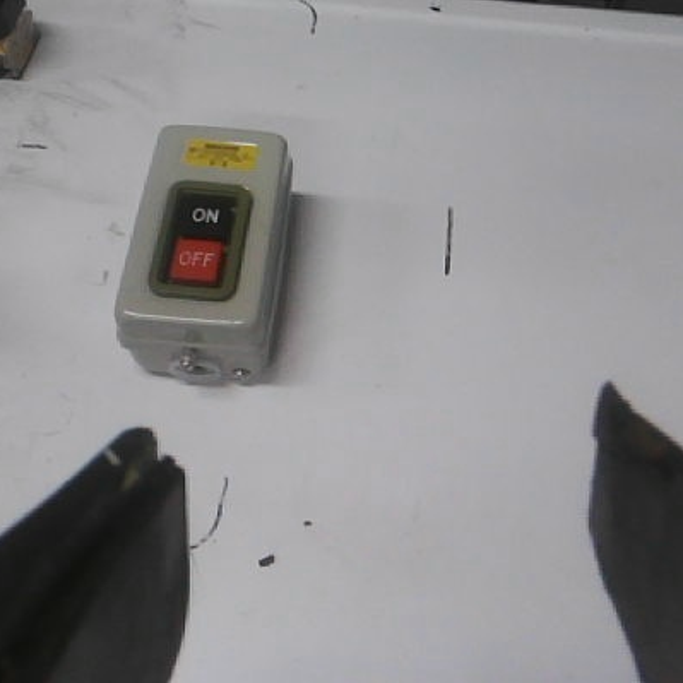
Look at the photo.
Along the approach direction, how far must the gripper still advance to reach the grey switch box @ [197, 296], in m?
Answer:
0.189 metres
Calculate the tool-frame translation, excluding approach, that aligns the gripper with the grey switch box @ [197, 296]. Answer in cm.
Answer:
6.7 centimetres left, 5.5 centimetres down
